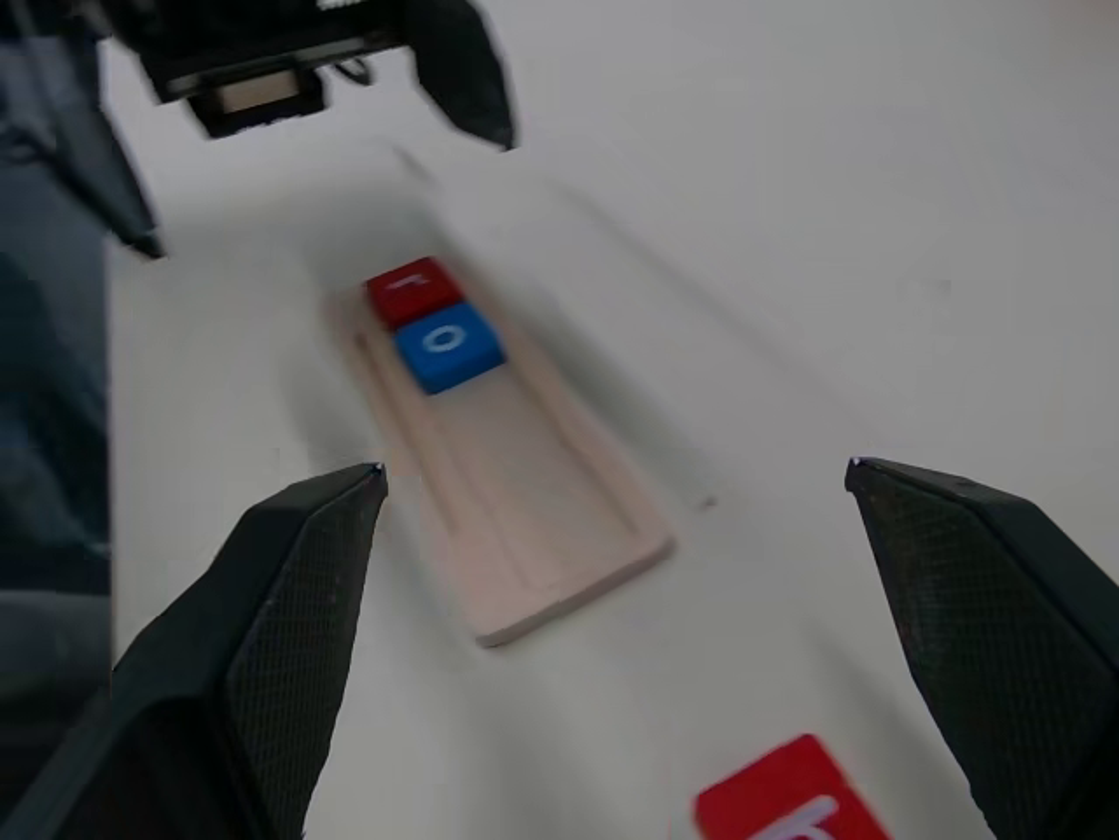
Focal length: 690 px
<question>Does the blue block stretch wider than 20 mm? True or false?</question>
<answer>true</answer>
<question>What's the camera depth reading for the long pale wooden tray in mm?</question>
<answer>Depth: 197 mm.</answer>
